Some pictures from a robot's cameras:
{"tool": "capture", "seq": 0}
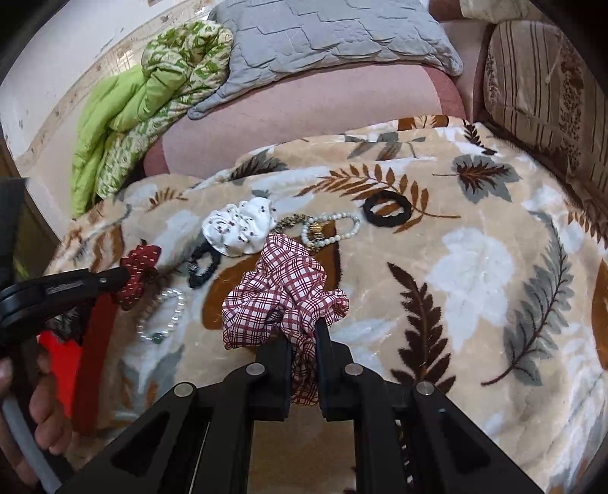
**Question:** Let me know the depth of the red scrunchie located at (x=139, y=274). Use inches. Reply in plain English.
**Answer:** The red scrunchie located at (x=139, y=274) appears at a camera distance of 7.5 inches.

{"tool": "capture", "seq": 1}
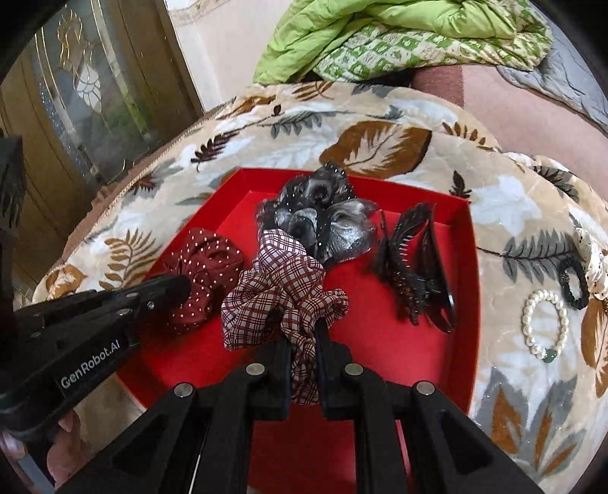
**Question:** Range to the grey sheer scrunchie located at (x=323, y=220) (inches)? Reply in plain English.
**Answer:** From where the picture was taken, the grey sheer scrunchie located at (x=323, y=220) is about 6.4 inches away.

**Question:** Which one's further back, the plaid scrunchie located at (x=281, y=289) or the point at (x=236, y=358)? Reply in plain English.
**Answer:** Ranking the plaid scrunchie located at (x=281, y=289) and the point at (x=236, y=358) by depth, the farther comes out as the point at (x=236, y=358).

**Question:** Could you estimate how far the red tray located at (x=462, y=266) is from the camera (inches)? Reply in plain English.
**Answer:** From the viewpoint of this photo, the red tray located at (x=462, y=266) is 5.9 inches away.

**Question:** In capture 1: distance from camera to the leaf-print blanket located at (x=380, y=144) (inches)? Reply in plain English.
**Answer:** The camera sees the leaf-print blanket located at (x=380, y=144) at a depth of 10.2 inches.

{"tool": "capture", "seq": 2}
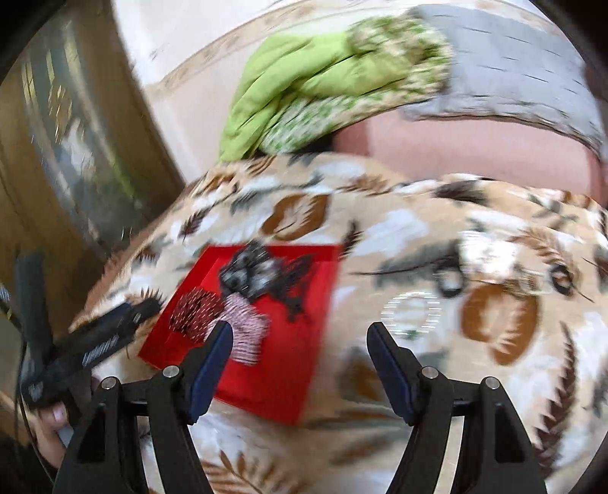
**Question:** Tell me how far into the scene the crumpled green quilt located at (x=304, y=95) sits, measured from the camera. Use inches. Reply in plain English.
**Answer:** The z-distance from the camera to the crumpled green quilt located at (x=304, y=95) is 20.1 inches.

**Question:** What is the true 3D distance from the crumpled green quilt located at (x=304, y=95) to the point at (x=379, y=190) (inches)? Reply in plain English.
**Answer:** distance from the crumpled green quilt located at (x=304, y=95) to the point at (x=379, y=190) is roughly 13.9 inches

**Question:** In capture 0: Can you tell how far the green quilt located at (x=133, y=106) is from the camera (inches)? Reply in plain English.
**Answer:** The green quilt located at (x=133, y=106) is at a depth of 14.1 inches.

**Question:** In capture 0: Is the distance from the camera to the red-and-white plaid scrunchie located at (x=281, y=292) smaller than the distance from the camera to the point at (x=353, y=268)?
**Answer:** Yes

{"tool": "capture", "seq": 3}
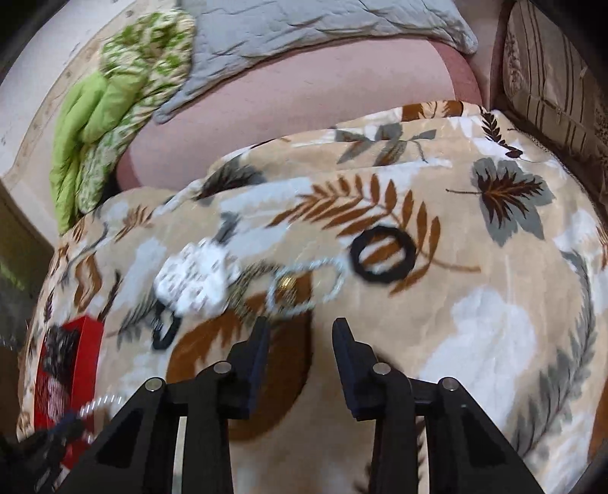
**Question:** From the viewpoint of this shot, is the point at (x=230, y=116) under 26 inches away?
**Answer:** Yes

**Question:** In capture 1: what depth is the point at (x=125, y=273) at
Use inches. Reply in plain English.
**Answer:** The point at (x=125, y=273) lies at roughly 8.8 inches from the camera.

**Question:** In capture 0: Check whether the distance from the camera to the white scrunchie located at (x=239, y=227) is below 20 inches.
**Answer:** Yes

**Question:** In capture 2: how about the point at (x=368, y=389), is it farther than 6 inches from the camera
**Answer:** Yes

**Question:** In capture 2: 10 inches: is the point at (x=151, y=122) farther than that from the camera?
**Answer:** Yes

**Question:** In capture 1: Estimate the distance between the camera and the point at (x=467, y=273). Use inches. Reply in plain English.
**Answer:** The point at (x=467, y=273) appears at a camera distance of 5.4 inches.

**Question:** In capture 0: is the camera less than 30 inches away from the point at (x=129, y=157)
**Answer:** Yes

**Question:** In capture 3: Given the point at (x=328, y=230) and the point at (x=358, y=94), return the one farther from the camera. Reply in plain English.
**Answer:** Measured from the camera, the farther of the point at (x=328, y=230) and the point at (x=358, y=94) is the point at (x=358, y=94).

